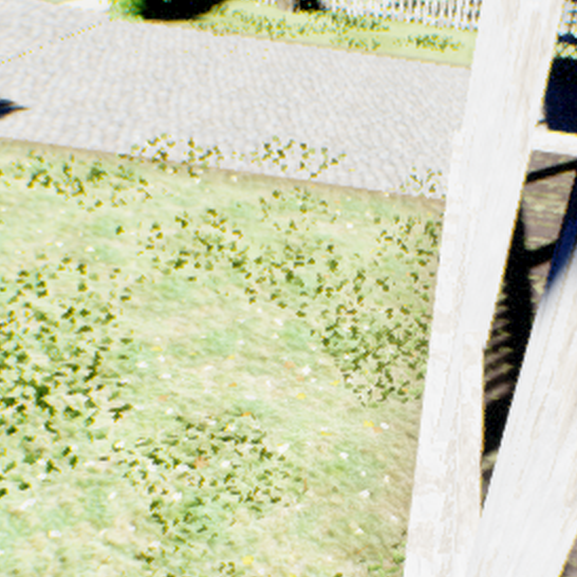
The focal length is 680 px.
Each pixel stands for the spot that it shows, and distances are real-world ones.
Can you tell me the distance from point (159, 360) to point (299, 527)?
8.96 feet

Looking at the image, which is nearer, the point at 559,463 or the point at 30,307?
the point at 559,463

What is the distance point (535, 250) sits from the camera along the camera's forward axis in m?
7.63

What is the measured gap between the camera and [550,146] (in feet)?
35.2

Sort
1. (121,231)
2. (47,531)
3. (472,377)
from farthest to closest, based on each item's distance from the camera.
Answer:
(121,231), (47,531), (472,377)

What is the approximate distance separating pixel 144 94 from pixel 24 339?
932 centimetres

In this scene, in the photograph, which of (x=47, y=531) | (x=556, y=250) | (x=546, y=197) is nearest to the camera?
(x=556, y=250)

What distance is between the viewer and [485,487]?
4.30 meters

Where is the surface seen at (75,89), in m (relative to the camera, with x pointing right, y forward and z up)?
(-4.12, 15.74, 3.76)

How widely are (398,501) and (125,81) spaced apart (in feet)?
43.5

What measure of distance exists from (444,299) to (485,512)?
193 inches

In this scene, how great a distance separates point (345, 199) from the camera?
11.4 m

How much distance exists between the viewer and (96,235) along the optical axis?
9.88 meters

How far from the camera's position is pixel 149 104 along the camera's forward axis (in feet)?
49.8

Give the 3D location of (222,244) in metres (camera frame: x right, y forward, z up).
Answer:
(-0.81, 9.80, 0.51)

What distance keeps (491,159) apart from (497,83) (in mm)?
2506

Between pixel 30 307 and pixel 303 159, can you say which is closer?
pixel 30 307

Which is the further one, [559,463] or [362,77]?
[362,77]

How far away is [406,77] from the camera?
61.6ft

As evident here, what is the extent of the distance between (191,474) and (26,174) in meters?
7.28

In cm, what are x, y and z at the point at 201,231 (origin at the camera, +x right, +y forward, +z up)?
(-112, 1013, 69)

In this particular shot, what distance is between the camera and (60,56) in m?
18.0

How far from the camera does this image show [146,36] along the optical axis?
805 inches
